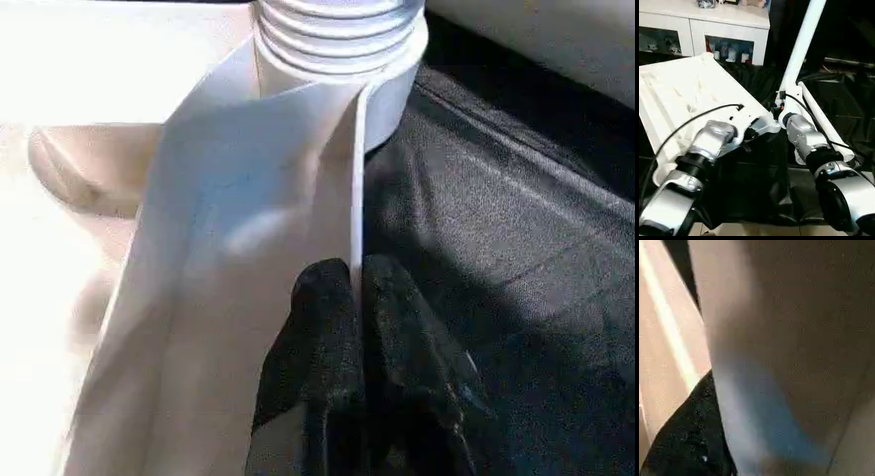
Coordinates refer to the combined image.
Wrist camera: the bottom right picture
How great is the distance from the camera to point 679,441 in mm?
70

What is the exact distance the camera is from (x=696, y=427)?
72 mm

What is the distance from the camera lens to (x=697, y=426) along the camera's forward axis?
0.072 metres

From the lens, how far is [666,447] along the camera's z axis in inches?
2.71

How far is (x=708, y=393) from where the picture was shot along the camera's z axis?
0.080m

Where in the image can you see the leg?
(829, 321)
